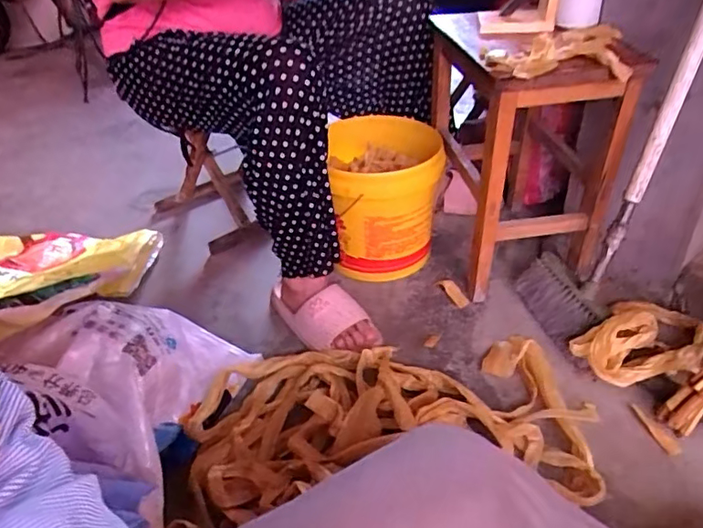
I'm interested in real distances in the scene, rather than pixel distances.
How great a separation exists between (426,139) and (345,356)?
444 millimetres

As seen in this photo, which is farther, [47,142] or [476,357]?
[47,142]

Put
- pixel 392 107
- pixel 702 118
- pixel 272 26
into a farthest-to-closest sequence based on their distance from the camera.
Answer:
pixel 392 107, pixel 272 26, pixel 702 118

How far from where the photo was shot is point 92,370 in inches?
25.52

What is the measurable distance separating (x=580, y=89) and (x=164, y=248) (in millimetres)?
871

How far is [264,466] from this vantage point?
0.716 meters

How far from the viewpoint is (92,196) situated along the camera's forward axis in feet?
4.781

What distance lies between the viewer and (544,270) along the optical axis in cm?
95.2

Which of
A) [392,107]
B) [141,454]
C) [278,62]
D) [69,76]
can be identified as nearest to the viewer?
[141,454]

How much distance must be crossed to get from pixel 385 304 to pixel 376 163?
0.891ft

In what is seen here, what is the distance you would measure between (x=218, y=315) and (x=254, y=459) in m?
0.340

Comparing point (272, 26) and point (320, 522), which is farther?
point (272, 26)

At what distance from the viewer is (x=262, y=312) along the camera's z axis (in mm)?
1010

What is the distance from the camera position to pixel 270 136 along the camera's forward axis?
76.3 cm

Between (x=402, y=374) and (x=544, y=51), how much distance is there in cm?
50.8

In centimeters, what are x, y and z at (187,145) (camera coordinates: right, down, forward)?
(-29.3, -21.2, 97.8)

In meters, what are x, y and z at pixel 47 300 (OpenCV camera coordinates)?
(-0.378, 0.045, 0.678)

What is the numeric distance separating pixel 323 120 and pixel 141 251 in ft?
1.545

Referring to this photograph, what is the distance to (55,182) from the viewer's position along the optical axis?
4.991ft

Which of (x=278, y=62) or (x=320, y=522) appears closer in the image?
(x=320, y=522)

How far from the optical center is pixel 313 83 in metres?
0.726

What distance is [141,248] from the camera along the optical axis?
100.8 centimetres

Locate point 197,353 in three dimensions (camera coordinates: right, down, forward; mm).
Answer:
(-236, 138, 840)
